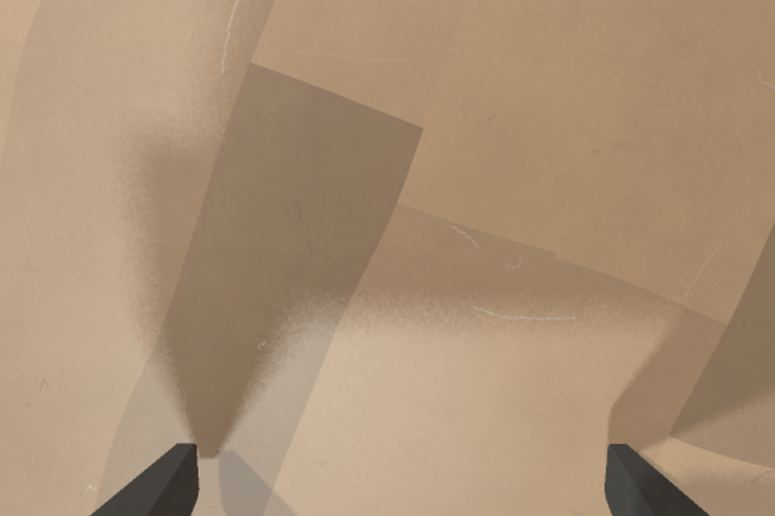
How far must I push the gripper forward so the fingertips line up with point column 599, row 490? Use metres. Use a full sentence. Only counting the approach direction, point column 599, row 490 is forward of the fingertip plane by 0.006 m.
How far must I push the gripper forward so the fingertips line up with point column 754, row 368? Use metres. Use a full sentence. Only counting the approach direction, point column 754, row 368 is forward of the fingertip plane by 0.006 m.
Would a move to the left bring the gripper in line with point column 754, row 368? no
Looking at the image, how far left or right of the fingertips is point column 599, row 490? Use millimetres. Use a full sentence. In the left-right direction, point column 599, row 490 is displaced from the claw by 39 mm right.
